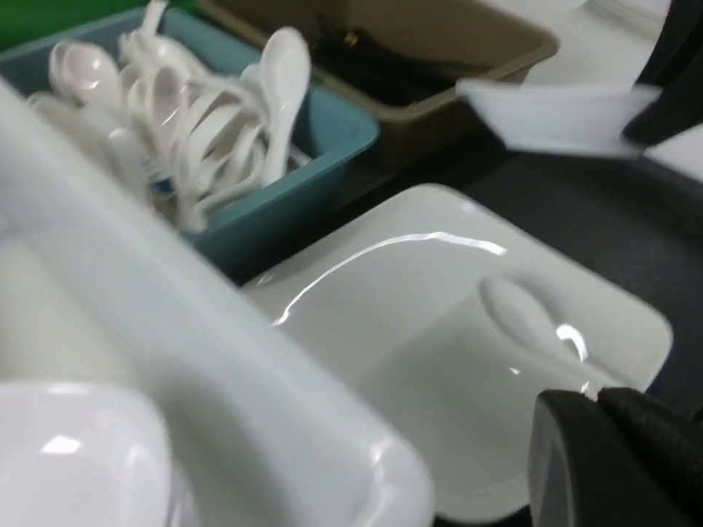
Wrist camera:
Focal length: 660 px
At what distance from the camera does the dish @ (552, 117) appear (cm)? Maybe 34.1 cm.
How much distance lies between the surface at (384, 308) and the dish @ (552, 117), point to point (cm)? Around 19.3 cm, point to point.
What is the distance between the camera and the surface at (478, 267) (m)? Somewhere near 0.515 m.
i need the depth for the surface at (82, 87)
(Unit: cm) 52.0 cm, roughly.
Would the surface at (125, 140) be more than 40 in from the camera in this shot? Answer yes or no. No
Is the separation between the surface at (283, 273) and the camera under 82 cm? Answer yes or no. Yes
